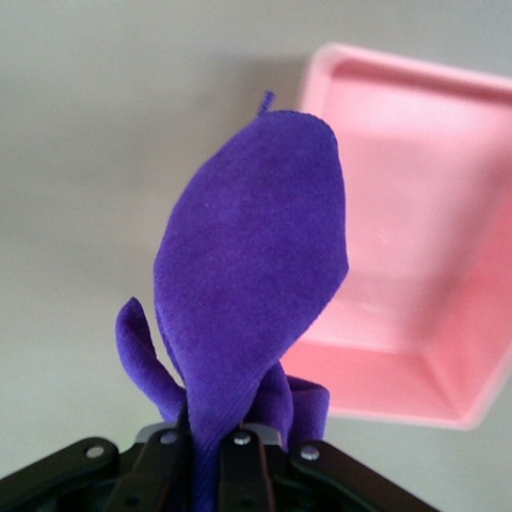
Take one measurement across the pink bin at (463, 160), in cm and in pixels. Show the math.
Physical size ≈ 33.7 cm
Opposite edges: (425, 422), (449, 68)
Size in the image = √((449 − 425)² + (422 − 68)²) = 355 px
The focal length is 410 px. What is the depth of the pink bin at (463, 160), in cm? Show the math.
Depth = focal length × physical size ÷ size in the image = 410 × 33.7 ÷ 355 = 38.9 cm
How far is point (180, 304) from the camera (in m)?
0.13
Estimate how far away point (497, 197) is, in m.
0.41
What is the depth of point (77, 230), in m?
0.42
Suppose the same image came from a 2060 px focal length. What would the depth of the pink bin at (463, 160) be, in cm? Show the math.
Depth = focal length × physical size ÷ size in the image = 2060 × 33.7 ÷ 355 = 195.6 cm
